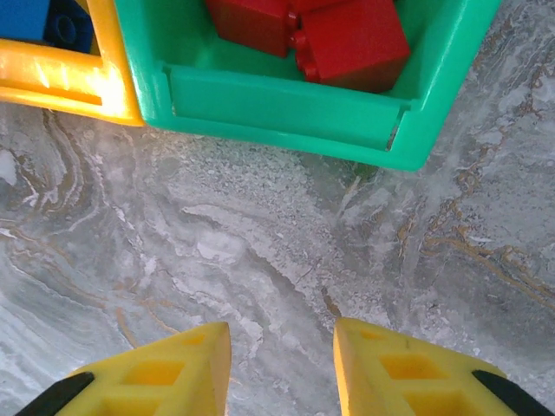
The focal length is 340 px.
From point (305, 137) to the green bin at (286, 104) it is 15 millimetres.
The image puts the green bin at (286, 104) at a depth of 131 millimetres.
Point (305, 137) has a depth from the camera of 138 millimetres.
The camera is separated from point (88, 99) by 147 millimetres.
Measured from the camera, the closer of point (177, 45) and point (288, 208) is point (177, 45).
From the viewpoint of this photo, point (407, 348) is 72 millimetres away.
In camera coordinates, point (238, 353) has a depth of 163 millimetres.
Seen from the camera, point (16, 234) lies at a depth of 182 millimetres.
